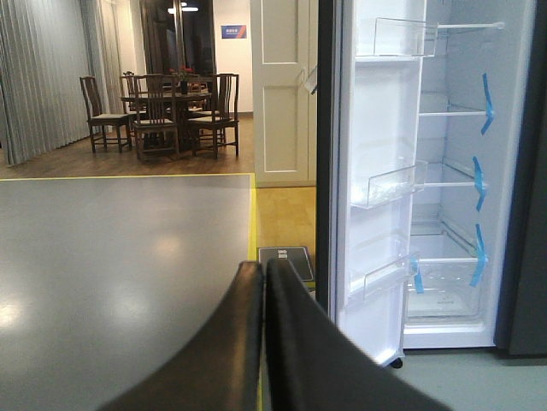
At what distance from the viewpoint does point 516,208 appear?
55.35 inches

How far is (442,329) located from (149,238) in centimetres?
165.9

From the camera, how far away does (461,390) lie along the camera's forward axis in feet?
4.556

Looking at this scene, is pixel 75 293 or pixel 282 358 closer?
pixel 282 358

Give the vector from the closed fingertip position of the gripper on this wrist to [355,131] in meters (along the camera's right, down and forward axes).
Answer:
(0.238, -0.172, 0.984)

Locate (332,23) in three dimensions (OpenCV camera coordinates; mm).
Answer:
(162, -380, 997)

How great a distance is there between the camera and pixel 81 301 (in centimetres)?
200.2

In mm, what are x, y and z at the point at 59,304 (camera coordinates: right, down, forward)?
(-952, 552, 1992)

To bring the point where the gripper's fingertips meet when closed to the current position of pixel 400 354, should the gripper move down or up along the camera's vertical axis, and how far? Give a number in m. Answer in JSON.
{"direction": "down", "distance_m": 0.495}

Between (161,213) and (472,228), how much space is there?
2003 mm

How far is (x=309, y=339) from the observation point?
0.082 metres

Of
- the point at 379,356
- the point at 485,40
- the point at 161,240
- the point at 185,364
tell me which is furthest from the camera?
the point at 161,240

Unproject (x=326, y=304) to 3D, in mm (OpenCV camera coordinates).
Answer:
(176, 333, 1197)

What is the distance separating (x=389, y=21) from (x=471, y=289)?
3.362 feet

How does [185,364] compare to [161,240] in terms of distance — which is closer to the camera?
[185,364]

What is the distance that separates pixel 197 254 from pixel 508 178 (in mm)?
1493

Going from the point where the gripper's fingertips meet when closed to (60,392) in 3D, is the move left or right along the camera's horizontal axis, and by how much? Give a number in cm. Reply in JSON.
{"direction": "left", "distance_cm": 68.3}

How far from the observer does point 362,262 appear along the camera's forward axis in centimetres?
117.5

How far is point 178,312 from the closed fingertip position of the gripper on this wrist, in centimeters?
172.2

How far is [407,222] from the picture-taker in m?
1.208

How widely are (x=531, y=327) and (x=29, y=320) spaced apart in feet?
6.512

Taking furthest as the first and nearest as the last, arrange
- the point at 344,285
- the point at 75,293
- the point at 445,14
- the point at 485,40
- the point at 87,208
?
the point at 87,208, the point at 75,293, the point at 445,14, the point at 485,40, the point at 344,285

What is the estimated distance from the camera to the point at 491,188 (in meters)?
1.497

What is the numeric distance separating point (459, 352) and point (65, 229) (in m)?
2.517

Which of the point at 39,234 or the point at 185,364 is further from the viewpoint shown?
the point at 39,234

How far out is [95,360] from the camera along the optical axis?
1.586 m

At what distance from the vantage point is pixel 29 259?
2.510m
